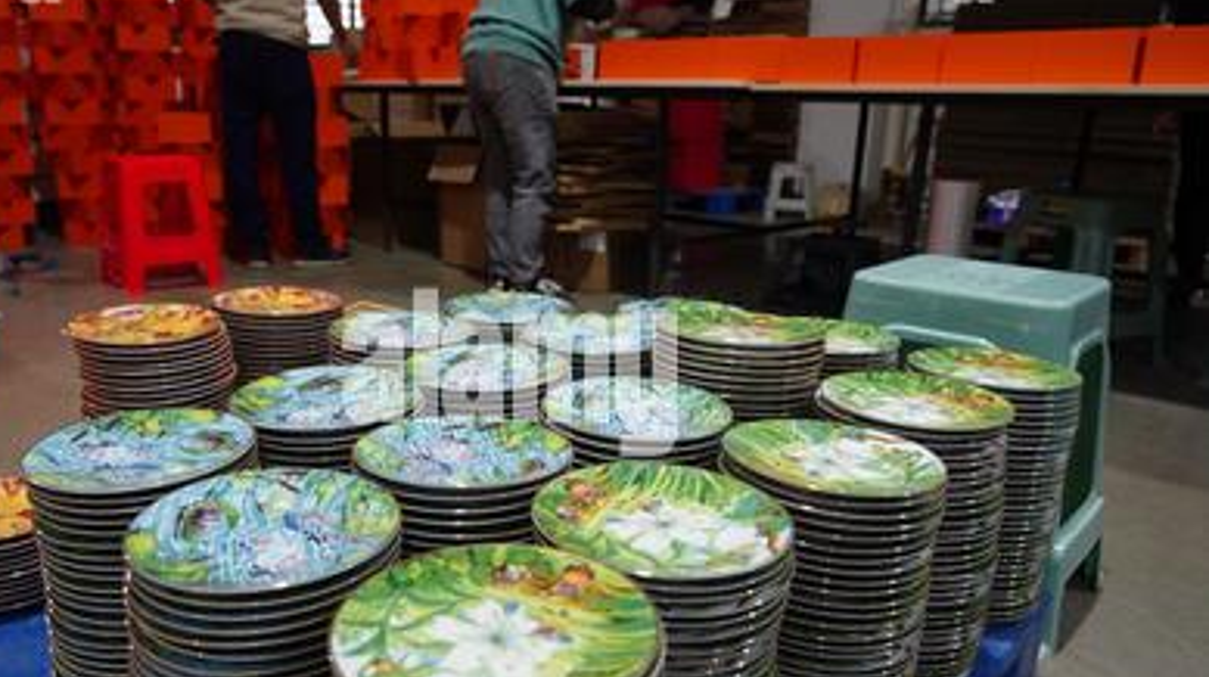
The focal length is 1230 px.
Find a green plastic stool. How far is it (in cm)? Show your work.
Pixel: (1030, 330)
Edge pixels: (955, 259), (1098, 585)
Span in the image = √((1098 − 955)² + (585 − 259)²) = 356 px
True span ≈ 50.9 cm
Distance = focal length × true span / span in the image = 1230 × 50.9 / 356 = 175.9 cm
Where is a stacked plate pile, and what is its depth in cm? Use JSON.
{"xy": [94, 563], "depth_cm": 117.5}
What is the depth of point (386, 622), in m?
0.993
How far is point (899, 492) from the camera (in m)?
1.161
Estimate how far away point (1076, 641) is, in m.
1.794
